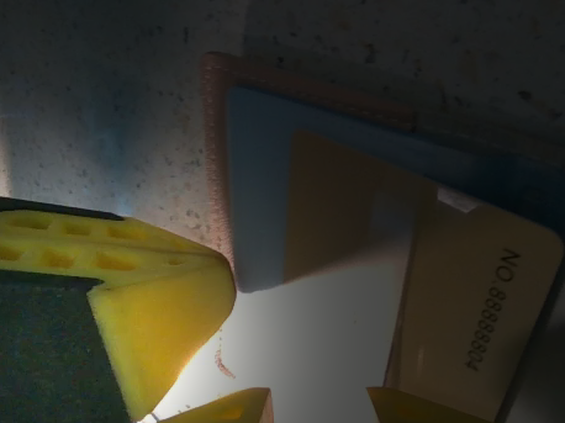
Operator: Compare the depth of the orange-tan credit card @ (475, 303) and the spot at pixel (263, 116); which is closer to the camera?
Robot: The orange-tan credit card @ (475, 303)
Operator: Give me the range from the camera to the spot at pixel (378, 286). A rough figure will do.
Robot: 93 mm
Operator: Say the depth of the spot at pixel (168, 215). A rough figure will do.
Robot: 167 mm
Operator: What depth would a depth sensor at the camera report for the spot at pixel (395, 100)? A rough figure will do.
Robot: 89 mm
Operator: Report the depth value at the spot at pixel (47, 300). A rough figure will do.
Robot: 96 mm
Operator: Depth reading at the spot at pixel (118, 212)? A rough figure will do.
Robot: 197 mm
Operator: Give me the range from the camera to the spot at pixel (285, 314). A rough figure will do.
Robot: 122 mm
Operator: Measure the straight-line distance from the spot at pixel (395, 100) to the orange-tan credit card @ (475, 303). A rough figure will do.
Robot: 39 mm
